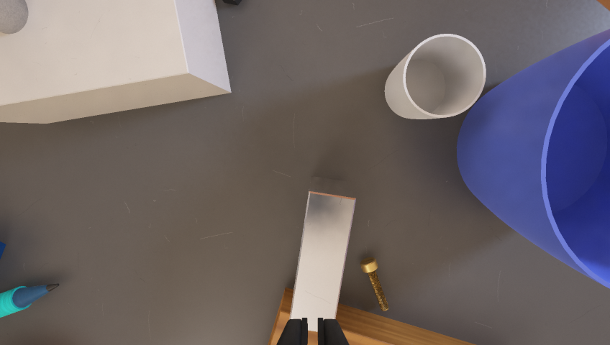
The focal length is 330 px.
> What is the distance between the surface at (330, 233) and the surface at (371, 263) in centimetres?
6.9
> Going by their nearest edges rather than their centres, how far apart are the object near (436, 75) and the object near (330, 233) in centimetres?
5.5
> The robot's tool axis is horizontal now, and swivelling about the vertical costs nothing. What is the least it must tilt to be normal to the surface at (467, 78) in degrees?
1
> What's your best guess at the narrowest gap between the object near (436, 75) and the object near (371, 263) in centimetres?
9.8
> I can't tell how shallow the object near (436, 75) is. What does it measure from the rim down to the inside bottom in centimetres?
4.6
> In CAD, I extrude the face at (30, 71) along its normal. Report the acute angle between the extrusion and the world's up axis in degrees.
0
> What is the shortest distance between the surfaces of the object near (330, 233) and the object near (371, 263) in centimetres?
1.9
